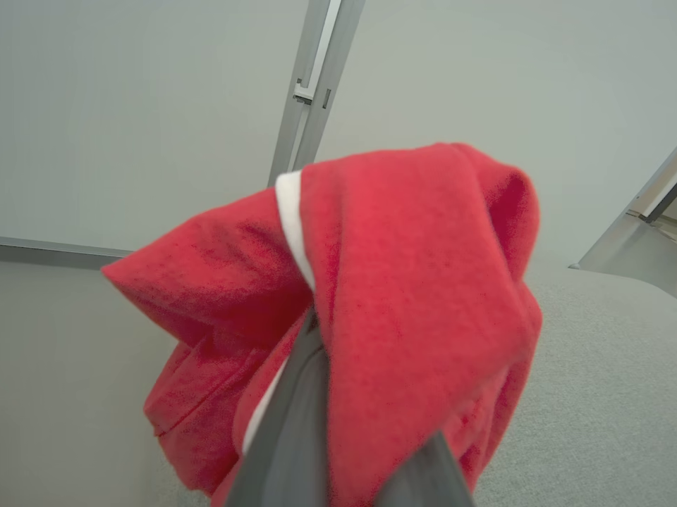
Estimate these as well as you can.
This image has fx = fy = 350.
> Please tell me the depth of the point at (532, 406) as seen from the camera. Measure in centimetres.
33.5cm.
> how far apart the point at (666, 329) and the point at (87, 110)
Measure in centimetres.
107.4cm.
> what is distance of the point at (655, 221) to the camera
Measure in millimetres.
3385mm.
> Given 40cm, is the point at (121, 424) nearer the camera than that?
No.
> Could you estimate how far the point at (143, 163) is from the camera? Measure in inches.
24.8in.
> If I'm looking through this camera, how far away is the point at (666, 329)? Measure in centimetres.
60.3cm.
